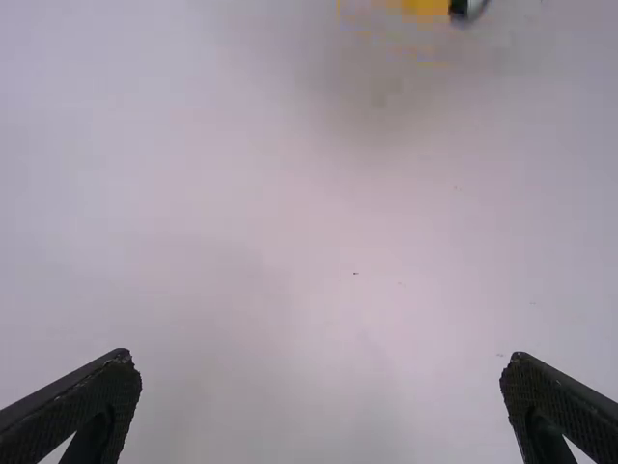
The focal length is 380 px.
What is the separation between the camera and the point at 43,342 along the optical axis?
0.166 m

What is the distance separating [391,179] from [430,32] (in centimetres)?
11.7

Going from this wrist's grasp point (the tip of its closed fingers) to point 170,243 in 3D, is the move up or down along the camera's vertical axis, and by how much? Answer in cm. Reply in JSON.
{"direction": "up", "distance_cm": 3.1}

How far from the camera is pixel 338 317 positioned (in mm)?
175

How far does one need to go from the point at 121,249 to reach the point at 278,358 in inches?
3.68

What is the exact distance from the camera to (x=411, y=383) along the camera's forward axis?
16.6 centimetres

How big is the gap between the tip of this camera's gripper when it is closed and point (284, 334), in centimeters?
7.9

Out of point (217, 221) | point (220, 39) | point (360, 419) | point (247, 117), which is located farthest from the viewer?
point (220, 39)

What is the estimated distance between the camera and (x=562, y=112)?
22.5 centimetres

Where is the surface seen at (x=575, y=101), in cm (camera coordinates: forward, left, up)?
(22.9, -15.8, 8.2)

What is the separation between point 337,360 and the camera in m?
0.168

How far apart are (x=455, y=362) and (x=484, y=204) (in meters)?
0.084

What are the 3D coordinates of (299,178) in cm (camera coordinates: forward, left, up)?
(20.2, 0.9, 3.1)

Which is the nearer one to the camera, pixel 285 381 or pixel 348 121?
pixel 285 381

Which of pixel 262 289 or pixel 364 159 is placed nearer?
pixel 262 289

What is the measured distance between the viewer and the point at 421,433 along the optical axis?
15.8 cm

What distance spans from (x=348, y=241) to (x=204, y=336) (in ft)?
0.268

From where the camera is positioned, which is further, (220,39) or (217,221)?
(220,39)

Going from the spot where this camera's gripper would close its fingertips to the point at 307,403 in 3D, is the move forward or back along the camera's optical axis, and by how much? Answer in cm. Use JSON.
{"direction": "forward", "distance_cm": 6.6}

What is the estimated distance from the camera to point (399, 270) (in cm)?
18.5

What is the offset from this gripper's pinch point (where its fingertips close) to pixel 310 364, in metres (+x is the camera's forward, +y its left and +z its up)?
(0.072, 0.004, -0.023)

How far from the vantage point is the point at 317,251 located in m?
0.187

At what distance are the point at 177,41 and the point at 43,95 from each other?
8.4 cm

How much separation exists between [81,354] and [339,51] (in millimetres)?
218

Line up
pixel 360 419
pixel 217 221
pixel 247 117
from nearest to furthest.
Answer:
pixel 360 419 < pixel 217 221 < pixel 247 117

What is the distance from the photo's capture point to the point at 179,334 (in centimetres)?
17.0

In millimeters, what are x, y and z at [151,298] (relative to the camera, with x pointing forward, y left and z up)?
(176, 78, -29)
